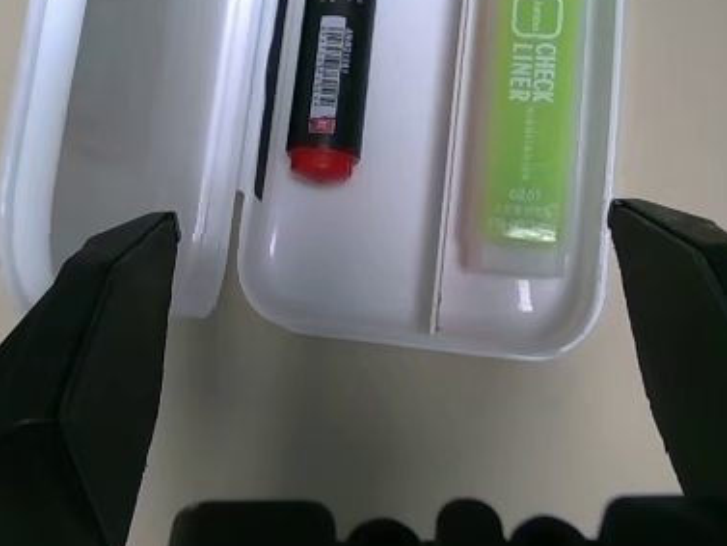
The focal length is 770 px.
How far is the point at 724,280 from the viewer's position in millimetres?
93

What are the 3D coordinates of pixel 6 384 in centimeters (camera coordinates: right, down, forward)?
(-3.8, 1.2, 8.0)

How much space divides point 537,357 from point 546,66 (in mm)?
69

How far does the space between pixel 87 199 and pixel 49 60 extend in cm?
2.4

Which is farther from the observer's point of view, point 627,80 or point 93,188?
point 627,80

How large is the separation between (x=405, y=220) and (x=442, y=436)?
52 millimetres

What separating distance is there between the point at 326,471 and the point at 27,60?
0.12 meters

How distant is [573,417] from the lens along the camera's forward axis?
0.18 m

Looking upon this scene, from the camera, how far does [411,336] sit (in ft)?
0.61

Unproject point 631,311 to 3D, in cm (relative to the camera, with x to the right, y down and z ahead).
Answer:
(4.1, 0.6, 11.9)

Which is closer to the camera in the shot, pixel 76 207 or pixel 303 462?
pixel 76 207

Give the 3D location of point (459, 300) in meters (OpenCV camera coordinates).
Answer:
(0.023, 0.006, 0.187)

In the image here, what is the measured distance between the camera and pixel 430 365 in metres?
0.19

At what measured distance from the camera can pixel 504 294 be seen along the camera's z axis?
0.19m

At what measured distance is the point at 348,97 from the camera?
0.595ft

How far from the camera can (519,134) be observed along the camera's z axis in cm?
17.8

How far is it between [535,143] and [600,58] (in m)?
0.03

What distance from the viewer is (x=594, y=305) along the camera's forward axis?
7.17 inches

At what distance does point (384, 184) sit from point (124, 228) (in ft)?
0.30

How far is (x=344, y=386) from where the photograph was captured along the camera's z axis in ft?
0.62

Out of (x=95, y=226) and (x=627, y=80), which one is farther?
(x=627, y=80)
